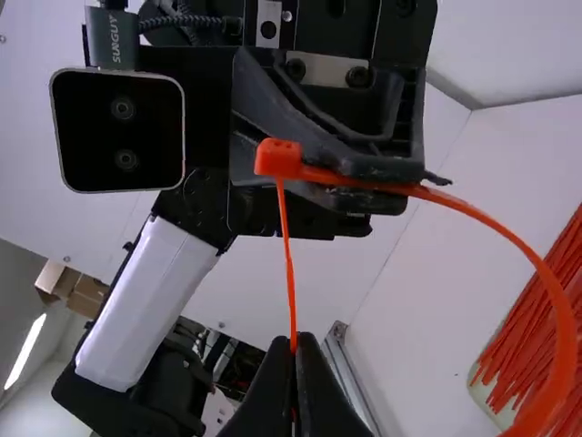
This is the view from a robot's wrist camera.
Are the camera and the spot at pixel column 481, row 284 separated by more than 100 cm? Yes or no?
No

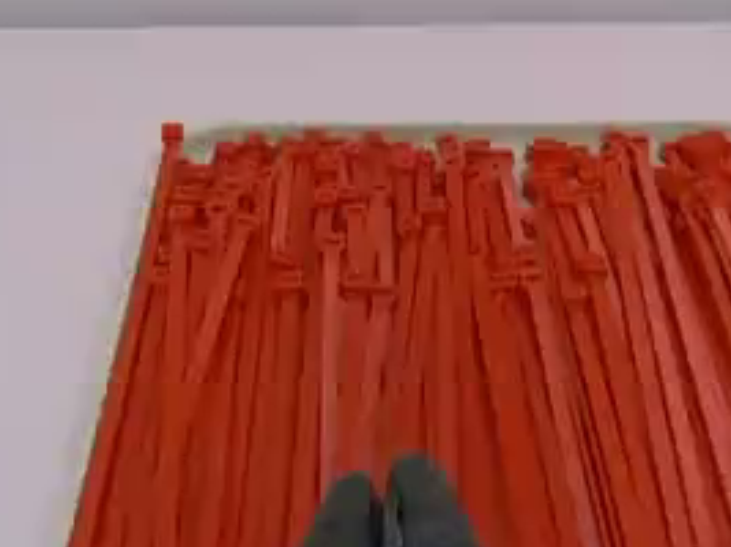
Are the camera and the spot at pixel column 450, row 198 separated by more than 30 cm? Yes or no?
Yes

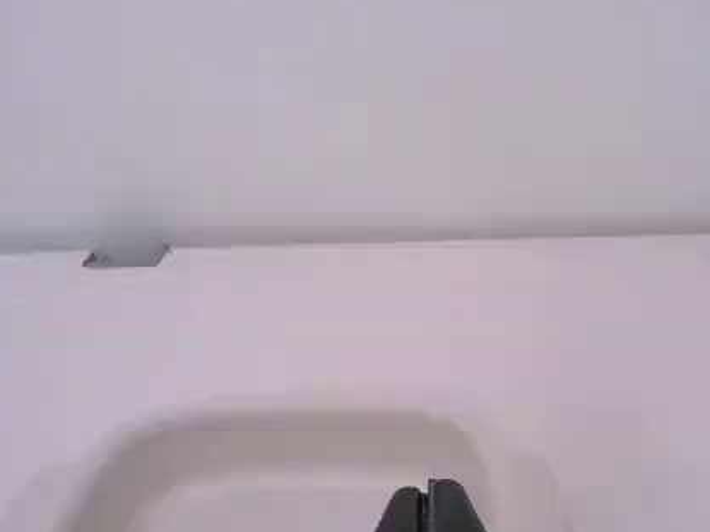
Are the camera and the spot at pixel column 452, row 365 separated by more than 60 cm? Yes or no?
No

